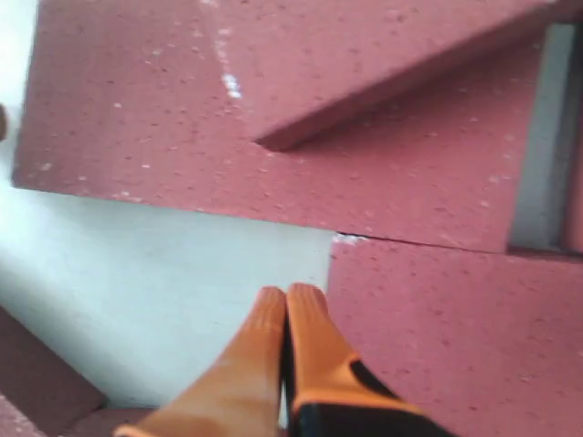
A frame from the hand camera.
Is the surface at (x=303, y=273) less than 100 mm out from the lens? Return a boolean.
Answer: false
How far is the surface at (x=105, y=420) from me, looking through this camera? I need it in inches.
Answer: 10.2 in
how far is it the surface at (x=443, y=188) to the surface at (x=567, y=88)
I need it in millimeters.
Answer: 100 mm
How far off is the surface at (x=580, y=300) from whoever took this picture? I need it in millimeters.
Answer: 193 mm
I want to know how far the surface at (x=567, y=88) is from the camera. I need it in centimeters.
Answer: 23.4 cm
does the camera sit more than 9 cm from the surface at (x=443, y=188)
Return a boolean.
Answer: true
